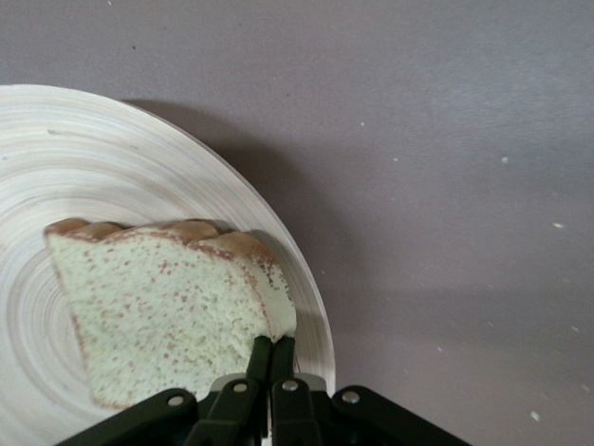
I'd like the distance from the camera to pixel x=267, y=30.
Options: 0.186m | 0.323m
0.186m
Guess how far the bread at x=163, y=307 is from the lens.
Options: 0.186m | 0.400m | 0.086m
0.186m
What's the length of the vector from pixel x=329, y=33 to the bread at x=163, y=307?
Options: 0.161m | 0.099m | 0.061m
0.161m
